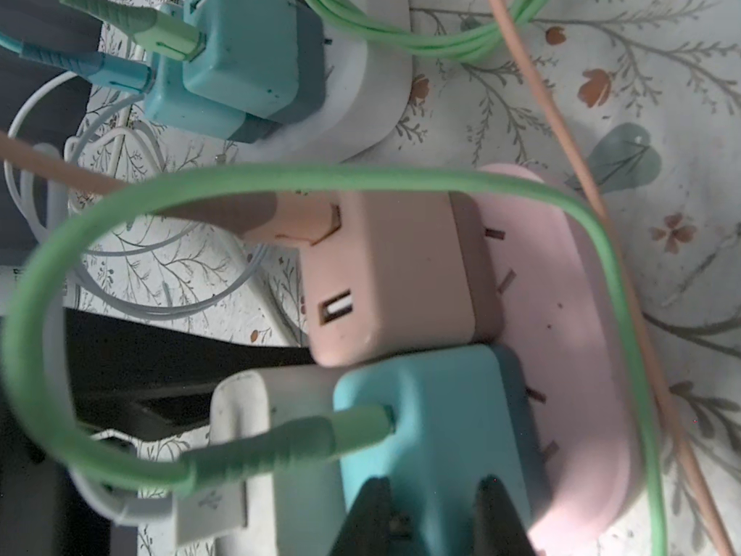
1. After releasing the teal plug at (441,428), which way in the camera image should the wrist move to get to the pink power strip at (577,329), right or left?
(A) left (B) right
B
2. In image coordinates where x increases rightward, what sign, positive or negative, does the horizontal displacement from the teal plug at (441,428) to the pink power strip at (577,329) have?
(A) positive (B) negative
A
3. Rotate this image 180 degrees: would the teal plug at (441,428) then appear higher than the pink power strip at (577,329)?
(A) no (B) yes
B
